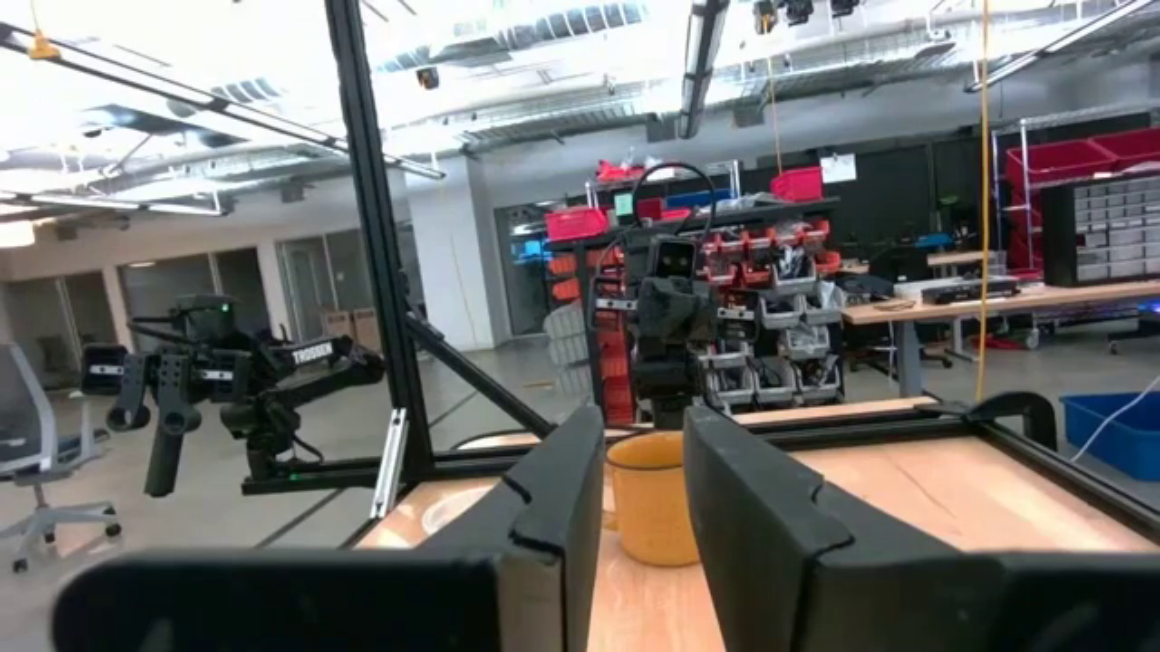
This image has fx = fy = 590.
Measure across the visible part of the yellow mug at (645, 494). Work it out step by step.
Real size ≈ 12.6 cm
Opposite edges: (638, 435), (655, 564)
Size in the image = √((655 - 638)² + (564 - 435)²) = 130 px
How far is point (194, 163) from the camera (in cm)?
489.9
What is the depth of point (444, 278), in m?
5.738
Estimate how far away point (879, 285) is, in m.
2.529
